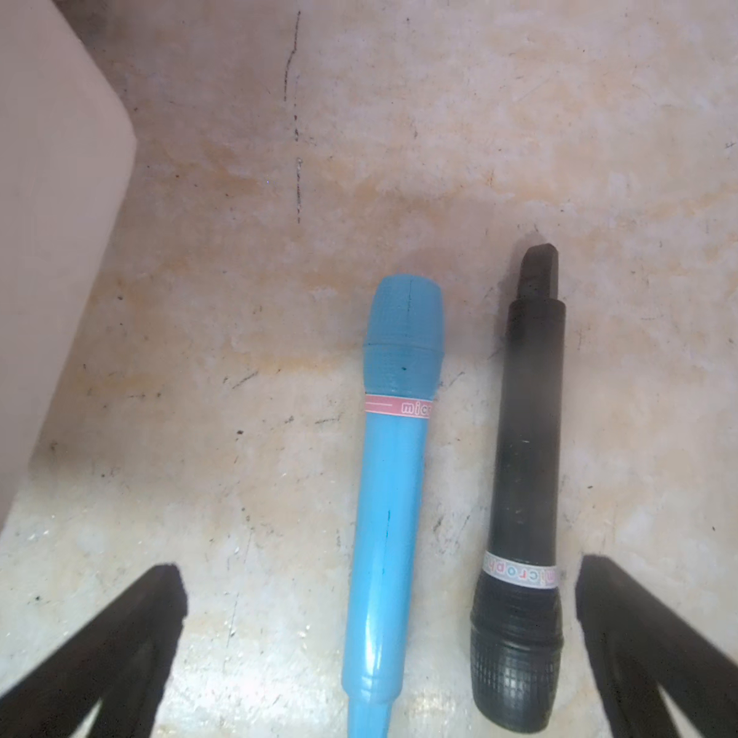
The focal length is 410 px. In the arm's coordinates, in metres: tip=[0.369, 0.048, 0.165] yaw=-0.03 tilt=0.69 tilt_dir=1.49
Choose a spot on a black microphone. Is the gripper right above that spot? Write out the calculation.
Black microphone: pixel (517, 641)
Where the gripper would land: (369, 527)
Gap right in the picture: about 0.069 m
Gap up in the picture: about -0.047 m
Picture right, in the arm's axes = (cos(yaw), sin(yaw)) = (cos(-0.03), sin(-0.03)) = (1.000, -0.030)
Picture up, in the arm's axes = (-sin(yaw), cos(yaw)) = (0.030, 1.000)
Move = gap right * picture right + gap up * picture up = 0.069 * (1.000, -0.030) + (-0.047) * (0.030, 1.000) = (0.068, -0.049) m
New position = tip + move = (0.369, 0.048) + (0.068, -0.049) = (0.437, -0.001) m
Length of the move = sqrt(0.068^2 + (-0.049)^2) = 0.084 m
Lined up (within 0.02 m)? 0.084 >= 0.02, so no
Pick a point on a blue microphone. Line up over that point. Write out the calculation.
Blue microphone: pixel (402, 347)
Where the gripper would land: (369, 527)
Gap right in the picture: about 0.016 m
Gap up in the picture: about 0.084 m
Picture right, in the arm's axes = (cos(yaw), sin(yaw)) = (cos(-0.03), sin(-0.03)) = (1.000, -0.030)
Picture up, in the arm's axes = (-sin(yaw), cos(yaw)) = (0.030, 1.000)
Move = gap right * picture right + gap up * picture up = 0.016 * (1.000, -0.030) + 0.084 * (0.030, 1.000) = (0.019, 0.084) m
New position = tip + move = (0.369, 0.048) + (0.019, 0.084) = (0.388, 0.132) m
Length of the move = sqrt(0.019^2 + 0.084^2) = 0.086 m
Lined up already (within 0.02 m)? 0.086 >= 0.02, so no
